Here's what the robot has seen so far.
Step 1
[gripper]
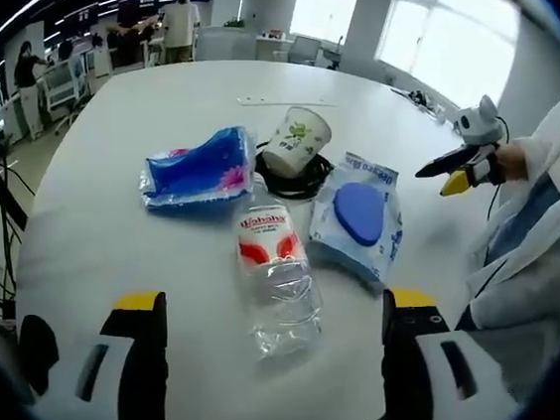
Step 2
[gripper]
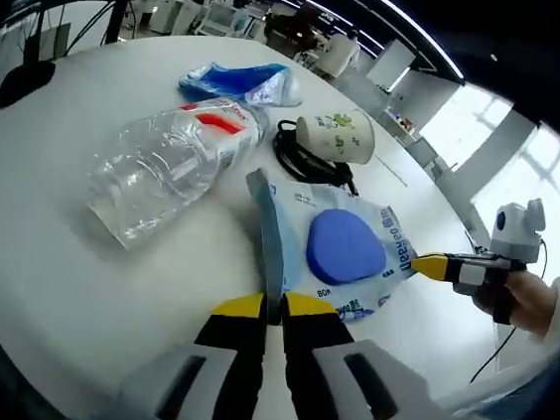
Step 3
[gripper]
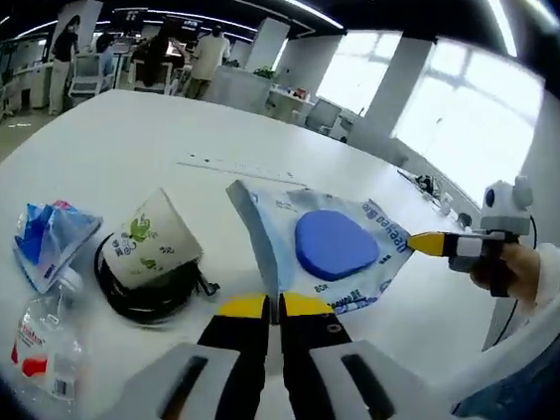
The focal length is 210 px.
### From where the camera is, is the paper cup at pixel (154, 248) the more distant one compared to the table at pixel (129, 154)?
Nope.

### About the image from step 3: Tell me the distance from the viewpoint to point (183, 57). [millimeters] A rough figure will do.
1586 mm.

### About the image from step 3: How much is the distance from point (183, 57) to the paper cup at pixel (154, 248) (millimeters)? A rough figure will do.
2346 mm.

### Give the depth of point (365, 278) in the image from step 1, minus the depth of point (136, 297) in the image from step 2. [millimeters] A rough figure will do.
108 mm.

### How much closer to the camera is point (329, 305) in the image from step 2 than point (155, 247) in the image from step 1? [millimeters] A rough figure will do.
92 mm.

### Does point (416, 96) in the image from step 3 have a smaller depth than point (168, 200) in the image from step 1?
Nope.

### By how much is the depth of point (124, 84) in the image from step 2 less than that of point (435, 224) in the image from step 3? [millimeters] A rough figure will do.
548 mm.

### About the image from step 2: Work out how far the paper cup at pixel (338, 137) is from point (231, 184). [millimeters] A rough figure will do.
126 mm.

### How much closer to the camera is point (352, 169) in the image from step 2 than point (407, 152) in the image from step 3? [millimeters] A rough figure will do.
1877 mm.

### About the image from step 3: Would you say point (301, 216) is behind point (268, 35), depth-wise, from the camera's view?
Nope.

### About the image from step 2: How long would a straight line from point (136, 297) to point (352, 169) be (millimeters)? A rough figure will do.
330 mm.

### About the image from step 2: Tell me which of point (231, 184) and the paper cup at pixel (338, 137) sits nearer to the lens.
Point (231, 184).

